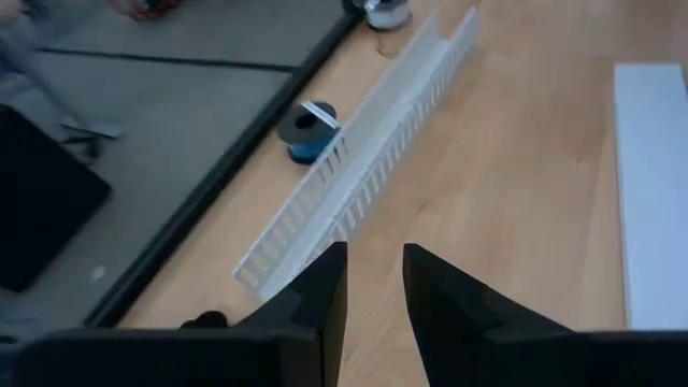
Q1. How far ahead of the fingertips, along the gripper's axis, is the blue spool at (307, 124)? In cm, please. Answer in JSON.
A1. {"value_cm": 29.7}

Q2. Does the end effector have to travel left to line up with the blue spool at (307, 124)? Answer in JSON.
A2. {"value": true}

